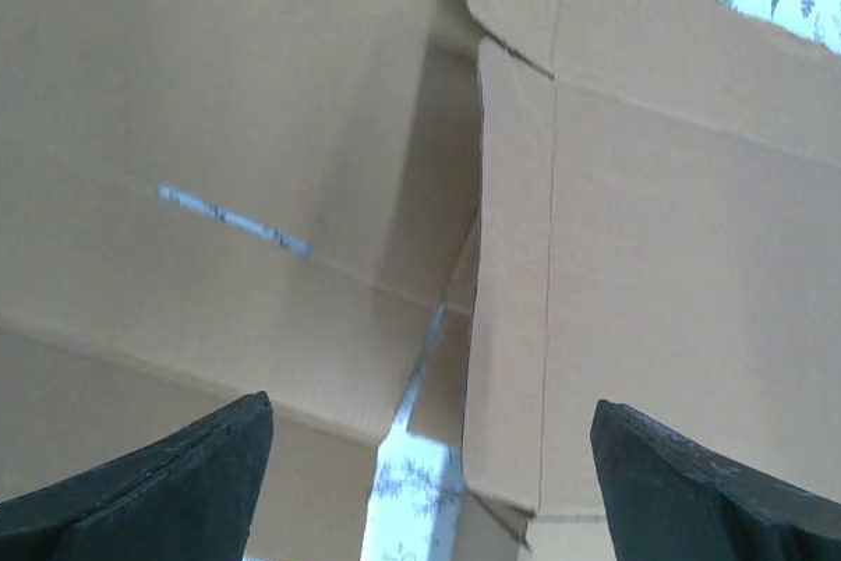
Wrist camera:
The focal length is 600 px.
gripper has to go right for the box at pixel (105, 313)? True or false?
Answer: false
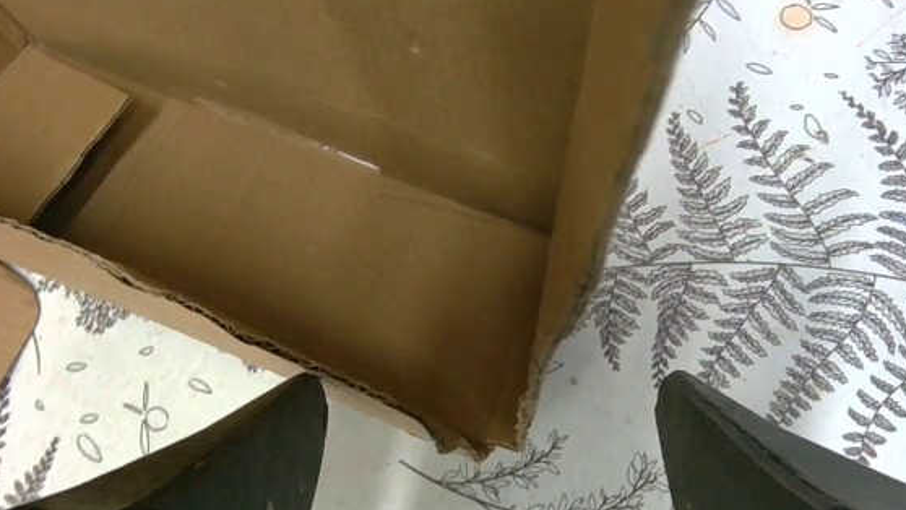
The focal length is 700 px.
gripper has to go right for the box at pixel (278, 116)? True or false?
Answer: false
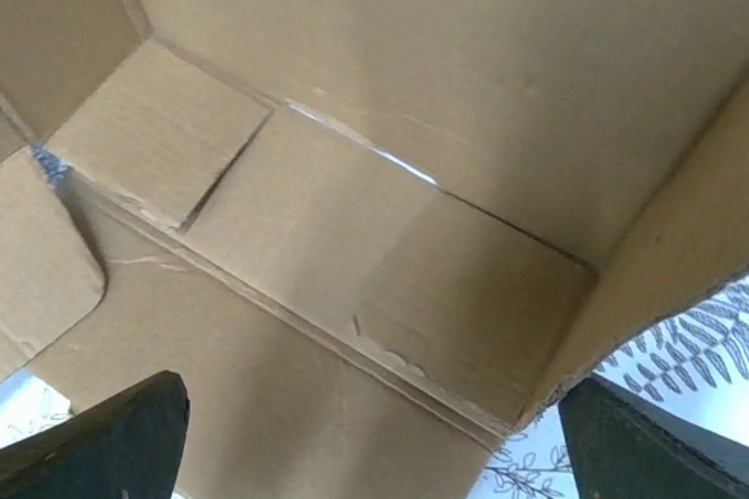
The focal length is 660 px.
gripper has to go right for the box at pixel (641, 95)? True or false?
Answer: true
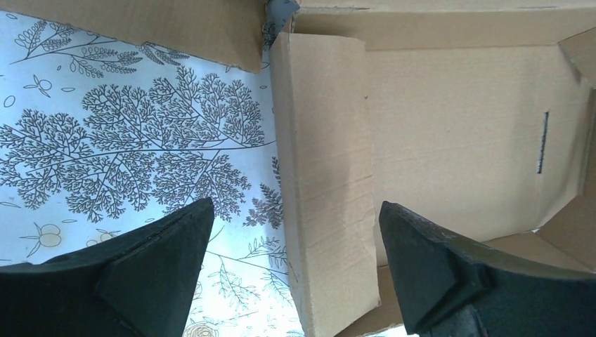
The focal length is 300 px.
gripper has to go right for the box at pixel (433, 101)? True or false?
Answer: true
